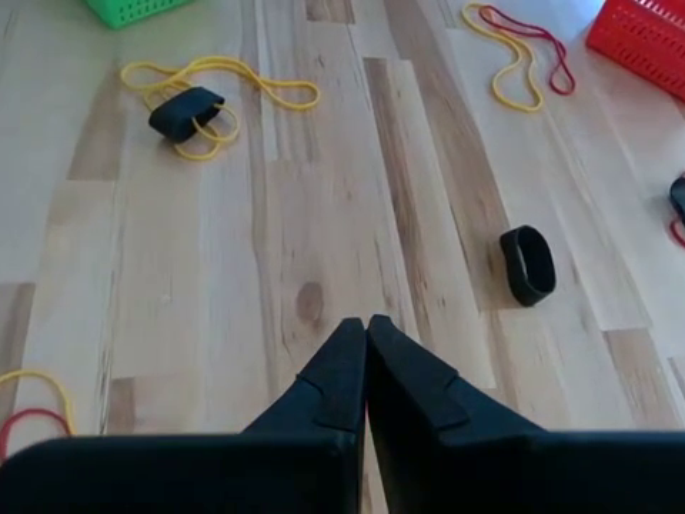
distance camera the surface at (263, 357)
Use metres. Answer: 0.259
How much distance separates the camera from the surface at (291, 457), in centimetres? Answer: 3.3
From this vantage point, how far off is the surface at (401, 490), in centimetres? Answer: 7.3
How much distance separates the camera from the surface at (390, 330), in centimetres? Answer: 9.6
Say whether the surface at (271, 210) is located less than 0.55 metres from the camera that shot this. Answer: Yes.
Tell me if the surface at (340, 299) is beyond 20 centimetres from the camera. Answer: Yes.
